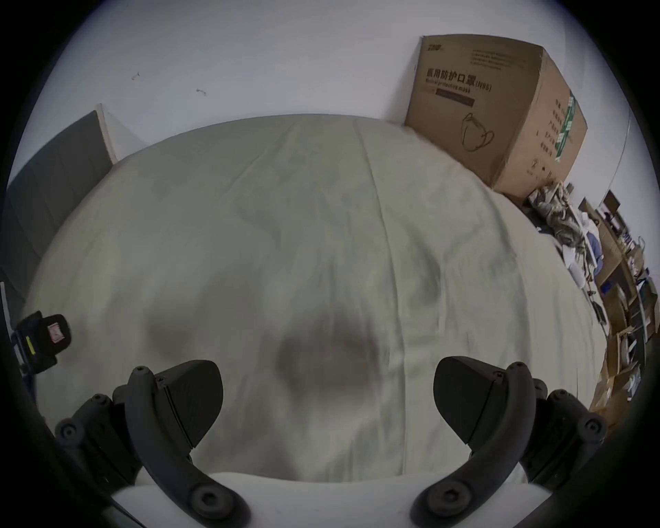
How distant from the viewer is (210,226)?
20.1 centimetres

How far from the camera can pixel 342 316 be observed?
15.1 centimetres

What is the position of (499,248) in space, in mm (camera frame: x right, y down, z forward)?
(264, -25, 229)

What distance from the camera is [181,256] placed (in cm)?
17.2

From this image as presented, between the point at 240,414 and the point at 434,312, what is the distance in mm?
177

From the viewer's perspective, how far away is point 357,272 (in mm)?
179

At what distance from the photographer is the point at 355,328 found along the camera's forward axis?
146mm

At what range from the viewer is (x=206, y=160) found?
1.074 ft

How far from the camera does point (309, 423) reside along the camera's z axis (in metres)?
0.10

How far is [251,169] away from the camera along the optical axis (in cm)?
29.1

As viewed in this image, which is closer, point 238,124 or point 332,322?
point 332,322

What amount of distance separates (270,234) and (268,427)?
17.5 cm

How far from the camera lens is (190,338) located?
124mm

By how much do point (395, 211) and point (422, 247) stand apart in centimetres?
6.6

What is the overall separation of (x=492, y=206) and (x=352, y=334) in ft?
1.37

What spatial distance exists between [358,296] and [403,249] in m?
0.08

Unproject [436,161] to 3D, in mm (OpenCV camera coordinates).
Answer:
(283, -275, 423)

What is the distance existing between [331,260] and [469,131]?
646mm

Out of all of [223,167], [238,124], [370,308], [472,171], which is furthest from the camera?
[238,124]

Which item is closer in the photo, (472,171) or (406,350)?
(406,350)

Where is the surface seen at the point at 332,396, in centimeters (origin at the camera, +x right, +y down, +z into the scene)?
(0.2, 9.0, 11.3)

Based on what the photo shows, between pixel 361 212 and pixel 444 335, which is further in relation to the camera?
pixel 361 212

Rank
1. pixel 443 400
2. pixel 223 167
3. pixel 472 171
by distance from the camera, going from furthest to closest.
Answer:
pixel 472 171
pixel 223 167
pixel 443 400
